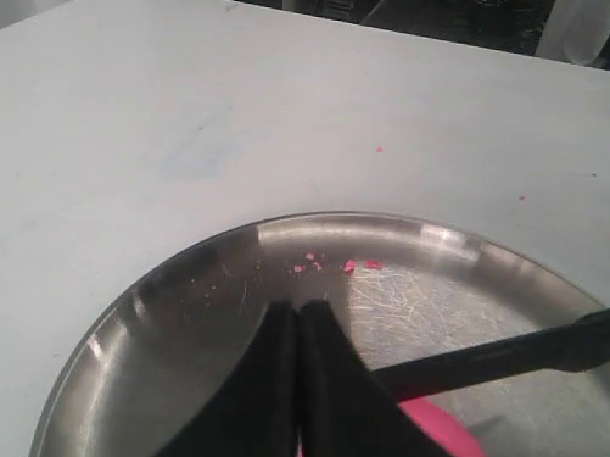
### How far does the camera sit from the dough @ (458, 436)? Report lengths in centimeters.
The dough @ (458, 436) sits about 21.5 centimeters away.

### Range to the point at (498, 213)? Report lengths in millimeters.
Close to 379 millimeters.

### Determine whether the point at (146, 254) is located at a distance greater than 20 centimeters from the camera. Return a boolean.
true

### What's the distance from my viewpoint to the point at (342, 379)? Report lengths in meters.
Roughly 0.087 meters from the viewpoint.

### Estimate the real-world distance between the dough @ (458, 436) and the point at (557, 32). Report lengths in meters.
Around 1.609 meters, point to point.

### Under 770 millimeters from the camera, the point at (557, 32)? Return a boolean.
false

